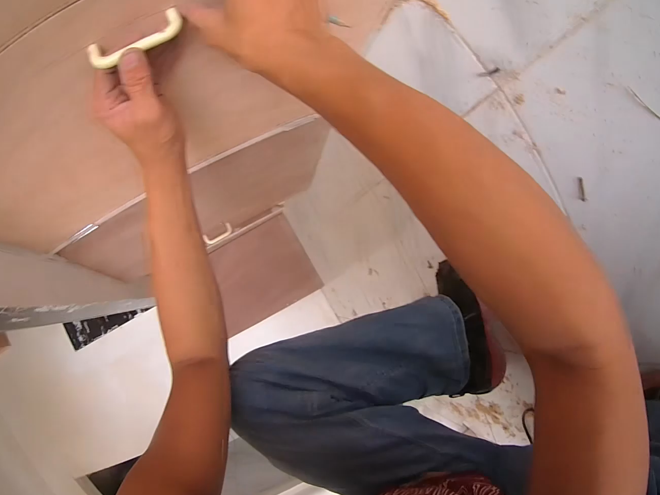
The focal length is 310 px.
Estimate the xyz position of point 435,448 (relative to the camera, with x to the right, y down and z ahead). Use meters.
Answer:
(0.148, 0.278, 0.351)

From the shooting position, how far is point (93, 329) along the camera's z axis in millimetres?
1326

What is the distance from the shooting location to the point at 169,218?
11.19 inches

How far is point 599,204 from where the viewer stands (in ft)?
0.811

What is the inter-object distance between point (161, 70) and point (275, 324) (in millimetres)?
1334

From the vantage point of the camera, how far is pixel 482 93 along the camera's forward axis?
0.316m

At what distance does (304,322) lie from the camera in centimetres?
151.0

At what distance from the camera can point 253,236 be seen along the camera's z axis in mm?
1381

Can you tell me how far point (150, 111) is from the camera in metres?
0.208

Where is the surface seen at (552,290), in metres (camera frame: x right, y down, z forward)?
(0.111, 0.022, 0.126)

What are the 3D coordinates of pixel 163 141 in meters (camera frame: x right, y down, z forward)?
(-0.145, -0.092, 0.235)

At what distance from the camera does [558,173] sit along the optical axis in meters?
0.281

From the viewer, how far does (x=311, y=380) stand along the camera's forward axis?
0.365m
